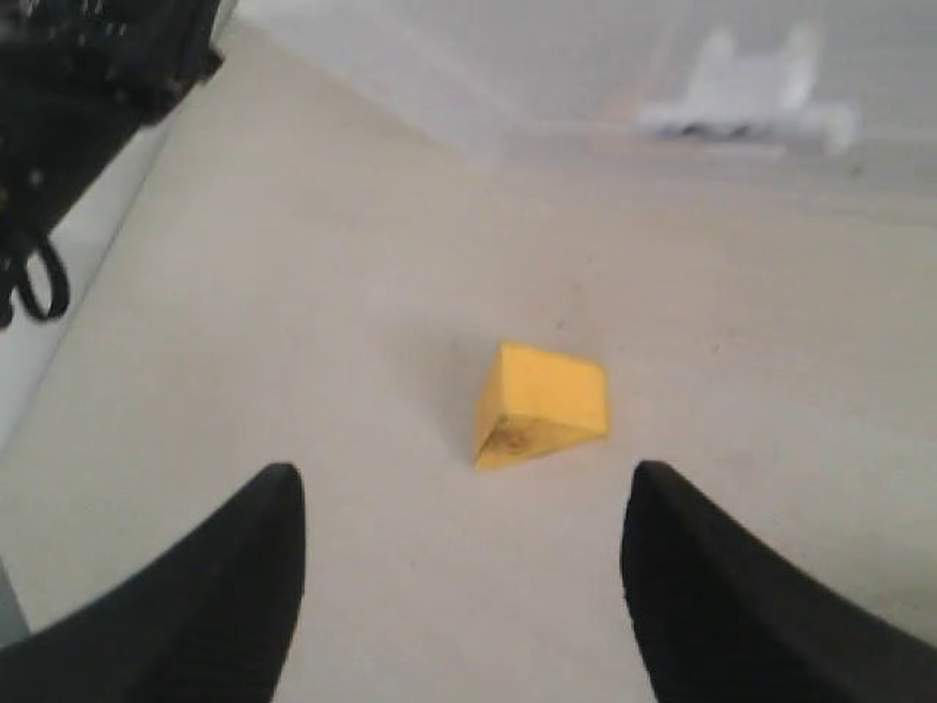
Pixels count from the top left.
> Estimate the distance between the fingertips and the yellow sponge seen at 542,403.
Looks like 15.6 cm.
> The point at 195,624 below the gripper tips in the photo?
Yes.
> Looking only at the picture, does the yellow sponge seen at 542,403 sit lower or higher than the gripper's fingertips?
The yellow sponge seen at 542,403 is higher in the picture.
